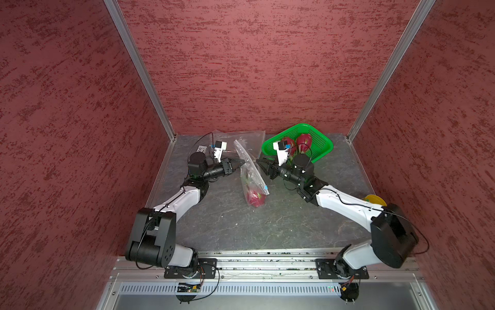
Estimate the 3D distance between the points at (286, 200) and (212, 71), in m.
0.745
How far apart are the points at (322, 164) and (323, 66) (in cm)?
52.4
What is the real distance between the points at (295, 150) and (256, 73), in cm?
48.1
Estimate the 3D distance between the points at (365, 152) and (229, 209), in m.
0.866
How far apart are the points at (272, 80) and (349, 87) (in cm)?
41.7
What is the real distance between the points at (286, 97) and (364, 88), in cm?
41.5
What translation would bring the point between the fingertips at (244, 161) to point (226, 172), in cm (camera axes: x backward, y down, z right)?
7.2, 3.8, -6.4
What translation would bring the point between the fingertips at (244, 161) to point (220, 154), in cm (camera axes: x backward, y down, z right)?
3.7, -3.0, -9.3
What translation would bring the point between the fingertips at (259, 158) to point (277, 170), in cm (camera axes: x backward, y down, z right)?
7.3, 4.3, 6.6
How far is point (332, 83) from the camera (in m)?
0.976
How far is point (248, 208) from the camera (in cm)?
92.3
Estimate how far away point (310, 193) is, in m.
0.615
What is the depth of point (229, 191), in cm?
97.9
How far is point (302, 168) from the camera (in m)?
0.615
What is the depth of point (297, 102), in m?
1.061
